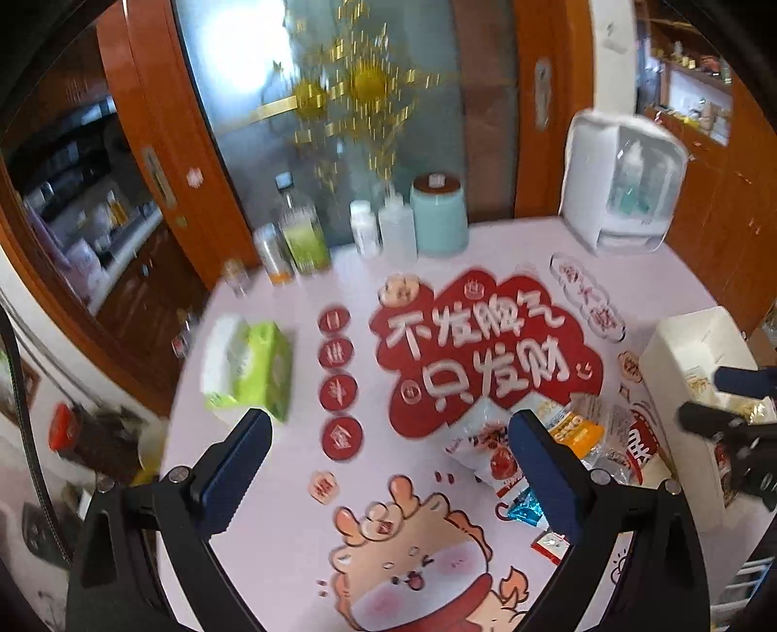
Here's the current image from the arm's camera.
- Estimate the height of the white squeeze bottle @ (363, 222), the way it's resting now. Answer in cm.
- About 10.5 cm.
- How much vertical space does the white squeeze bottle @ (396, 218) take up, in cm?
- About 12.8 cm.
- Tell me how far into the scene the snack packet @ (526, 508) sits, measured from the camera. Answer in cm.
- About 24.8 cm.
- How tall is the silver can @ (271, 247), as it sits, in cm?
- About 11.3 cm.
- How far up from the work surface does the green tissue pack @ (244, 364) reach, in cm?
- About 11.0 cm.
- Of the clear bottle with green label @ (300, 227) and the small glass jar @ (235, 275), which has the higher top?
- The clear bottle with green label.
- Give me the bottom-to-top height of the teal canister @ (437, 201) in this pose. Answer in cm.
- About 13.7 cm.
